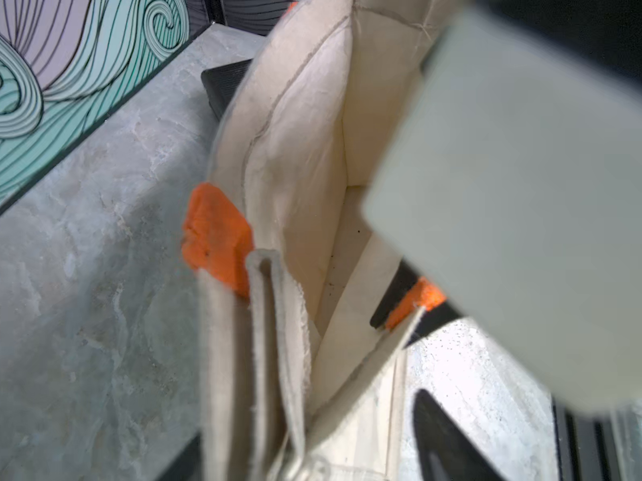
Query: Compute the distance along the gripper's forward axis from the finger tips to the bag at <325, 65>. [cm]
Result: 12.9
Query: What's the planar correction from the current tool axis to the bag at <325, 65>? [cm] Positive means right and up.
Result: (-0.3, 10.4)
